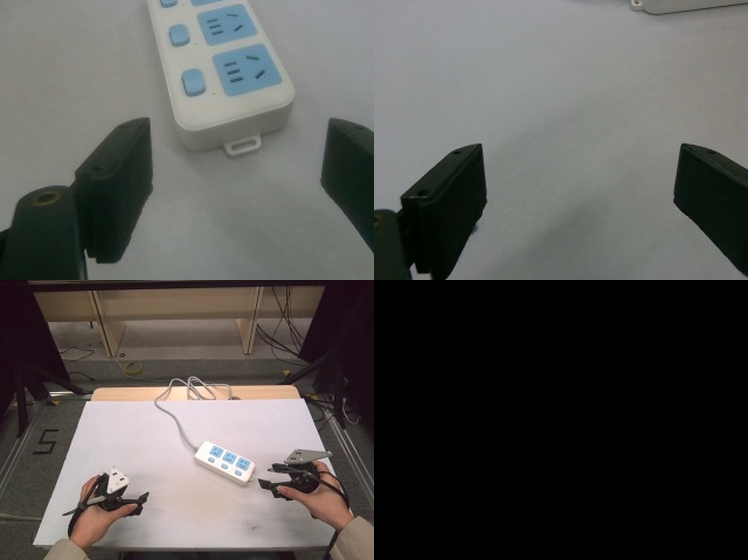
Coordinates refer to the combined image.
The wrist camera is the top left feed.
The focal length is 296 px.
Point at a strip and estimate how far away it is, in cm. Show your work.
Position in the image: (224, 50)
Opposite edges: (163, 67), (268, 41)
Span in pixels = √((268 − 163)² + (67 − 41)²) = 108 px
True span ≈ 6.9 cm
Depth = focal length × true span / span in pixels = 296 × 6.9 / 108 = 18.9 cm
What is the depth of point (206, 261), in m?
0.152
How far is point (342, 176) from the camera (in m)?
0.088
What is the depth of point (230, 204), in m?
0.166
